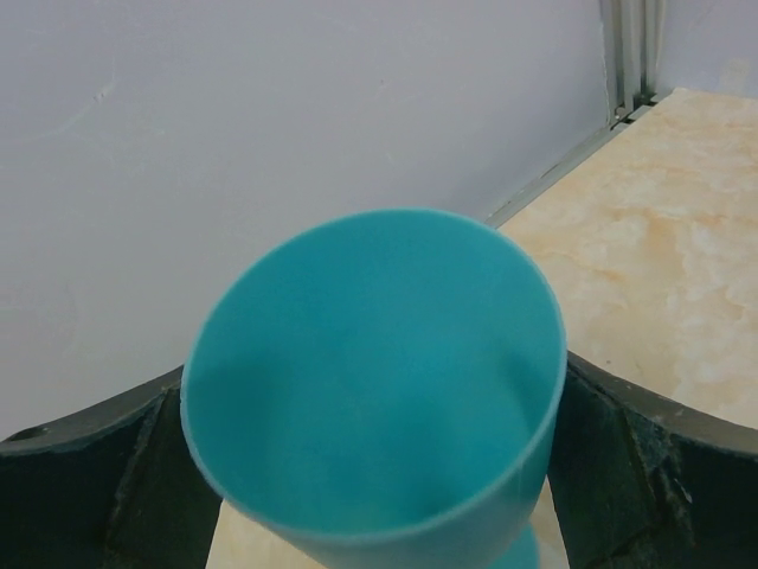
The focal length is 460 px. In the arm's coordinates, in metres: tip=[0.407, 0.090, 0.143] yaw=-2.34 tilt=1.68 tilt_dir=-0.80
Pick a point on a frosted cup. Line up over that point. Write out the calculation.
Frosted cup: pixel (372, 379)
Going straight down, the gripper lands at: (387, 344)
Offset right in the picture ≈ -0.007 m
Offset up in the picture ≈ -0.008 m
Picture right, in the arm's axes = (cos(yaw), sin(yaw)) = (cos(-2.34), sin(-2.34)) = (-0.696, -0.718)
Picture up, in the arm's axes = (-sin(yaw), cos(yaw)) = (0.718, -0.696)
Move = offset right * picture right + offset up * picture up = -0.007 * (-0.696, -0.718) + (-0.008) * (0.718, -0.696) = (-0.001, 0.011) m
Goal = tip + move = (0.407, 0.090) + (-0.001, 0.011) = (0.406, 0.101) m
Length of the move = sqrt((-0.001)^2 + 0.011^2) = 0.011 m
Lined up to begin with (within 0.02 m)? 0.011 < 0.02, so yes
